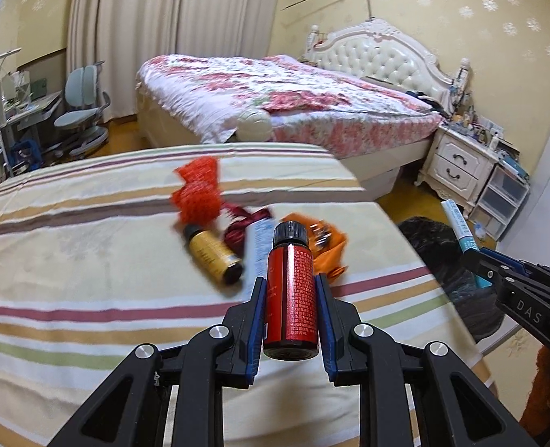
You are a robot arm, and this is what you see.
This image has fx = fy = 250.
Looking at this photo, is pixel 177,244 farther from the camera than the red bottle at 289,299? yes
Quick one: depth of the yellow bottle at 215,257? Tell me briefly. Close to 19.6 centimeters.
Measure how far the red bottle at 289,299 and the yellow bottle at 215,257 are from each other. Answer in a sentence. The distance is about 11.1 centimeters.
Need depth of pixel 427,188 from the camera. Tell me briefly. Approximately 172.5 centimeters.
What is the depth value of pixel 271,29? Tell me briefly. Estimated at 248.6 centimeters.
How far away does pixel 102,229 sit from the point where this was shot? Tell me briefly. Around 22.6 centimeters.
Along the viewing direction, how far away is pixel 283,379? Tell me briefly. Estimated at 14.3 centimeters.
